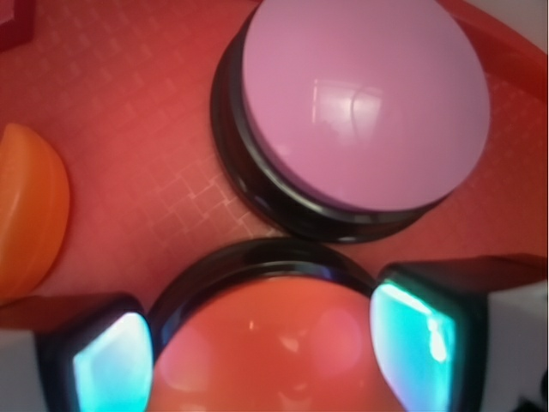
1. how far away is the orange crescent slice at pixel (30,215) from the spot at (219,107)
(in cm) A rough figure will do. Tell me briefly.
My estimate is 6 cm.
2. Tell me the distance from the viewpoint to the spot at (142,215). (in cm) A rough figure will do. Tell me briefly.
The depth is 10 cm.
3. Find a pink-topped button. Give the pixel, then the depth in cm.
(364,103), 7 cm
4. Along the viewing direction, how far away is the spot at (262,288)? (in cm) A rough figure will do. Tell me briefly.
About 6 cm from the camera.
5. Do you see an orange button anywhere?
yes
